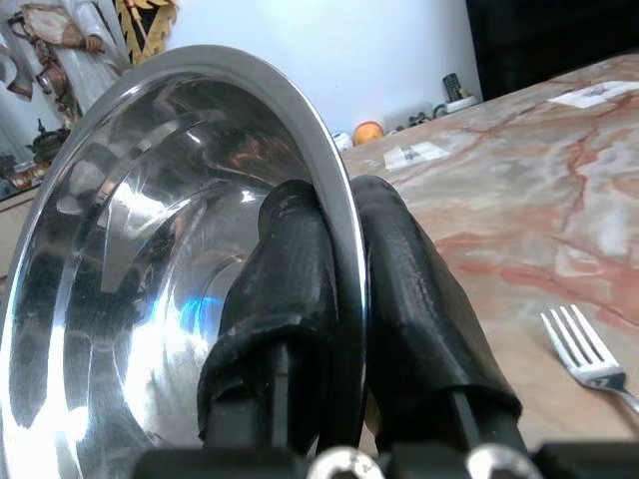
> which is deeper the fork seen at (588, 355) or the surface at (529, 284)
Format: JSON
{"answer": "surface at (529, 284)"}
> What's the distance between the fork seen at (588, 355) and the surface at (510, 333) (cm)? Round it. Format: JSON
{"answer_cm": 4}
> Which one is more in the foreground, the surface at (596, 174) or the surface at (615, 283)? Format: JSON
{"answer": "surface at (615, 283)"}
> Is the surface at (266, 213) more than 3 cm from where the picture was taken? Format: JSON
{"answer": true}
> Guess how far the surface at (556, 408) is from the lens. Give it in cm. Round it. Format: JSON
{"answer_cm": 20}
